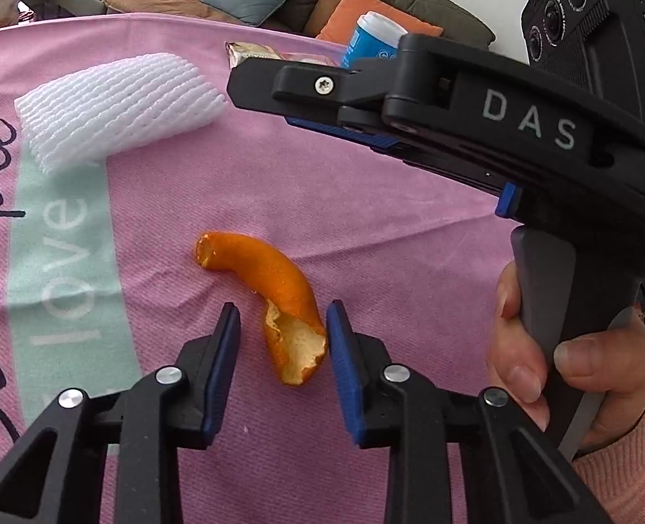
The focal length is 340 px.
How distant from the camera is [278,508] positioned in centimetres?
8.8

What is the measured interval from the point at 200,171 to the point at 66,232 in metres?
0.068

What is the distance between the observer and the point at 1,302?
0.072 m

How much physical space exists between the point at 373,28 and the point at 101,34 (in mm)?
237

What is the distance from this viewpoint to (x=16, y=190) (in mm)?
91

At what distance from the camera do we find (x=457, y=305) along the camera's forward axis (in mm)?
183

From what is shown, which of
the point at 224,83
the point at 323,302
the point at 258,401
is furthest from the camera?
the point at 224,83

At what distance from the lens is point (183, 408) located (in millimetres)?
68

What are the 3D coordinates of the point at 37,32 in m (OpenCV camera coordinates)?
(-0.207, -0.165, 0.132)

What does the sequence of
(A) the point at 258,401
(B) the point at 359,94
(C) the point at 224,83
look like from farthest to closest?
(C) the point at 224,83 > (A) the point at 258,401 > (B) the point at 359,94

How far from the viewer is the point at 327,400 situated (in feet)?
0.388

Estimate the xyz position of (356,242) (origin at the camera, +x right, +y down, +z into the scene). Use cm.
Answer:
(1.7, -0.9, 16.8)

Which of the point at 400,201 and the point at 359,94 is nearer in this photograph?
the point at 359,94

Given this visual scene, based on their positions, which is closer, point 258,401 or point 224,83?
point 258,401

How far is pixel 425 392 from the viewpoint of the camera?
73mm

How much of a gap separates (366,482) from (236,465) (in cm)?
5.0

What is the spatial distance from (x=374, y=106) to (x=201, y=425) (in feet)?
0.255

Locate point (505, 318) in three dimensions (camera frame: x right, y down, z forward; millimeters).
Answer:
(57, 19, 92)

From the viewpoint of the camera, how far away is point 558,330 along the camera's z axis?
8.1cm

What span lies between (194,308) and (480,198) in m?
0.261

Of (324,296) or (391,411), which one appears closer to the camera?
(391,411)

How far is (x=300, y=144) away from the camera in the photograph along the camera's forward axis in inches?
7.46

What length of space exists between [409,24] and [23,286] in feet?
4.201
